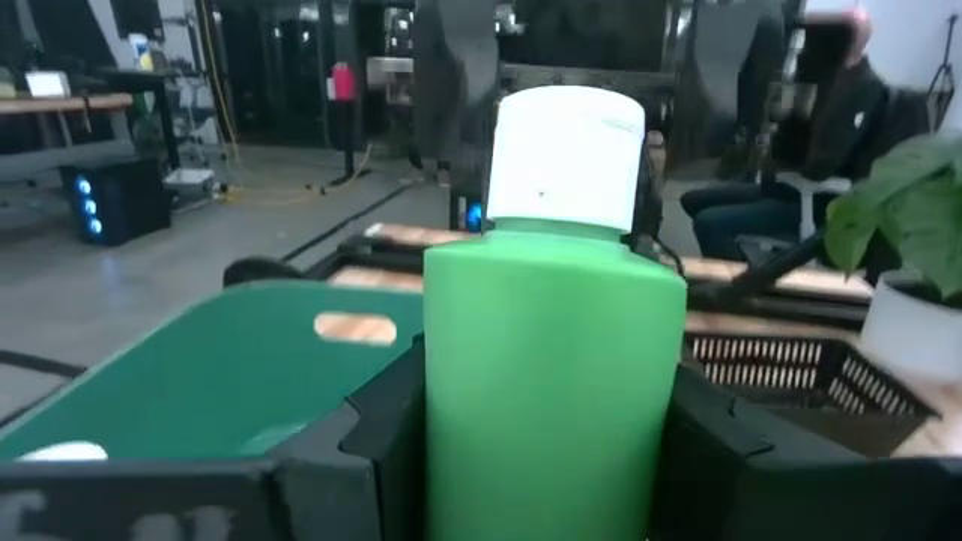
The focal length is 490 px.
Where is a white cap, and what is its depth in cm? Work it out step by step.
Location: (568, 132)
Endpoints: (494, 149), (639, 162)
Size in pixels = √((639 − 494)² + (162 − 149)²) = 146 px
Actual size ≈ 2.5 cm
Depth = focal length × actual size / size in pixels = 490 × 2.5 / 146 = 8.4 cm
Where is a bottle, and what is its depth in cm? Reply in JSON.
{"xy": [556, 310], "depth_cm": 6.9}
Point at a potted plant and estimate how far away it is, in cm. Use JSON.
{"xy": [904, 203], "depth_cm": 39.3}
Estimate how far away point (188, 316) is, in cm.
30.2
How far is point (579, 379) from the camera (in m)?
0.068
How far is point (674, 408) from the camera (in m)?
0.075
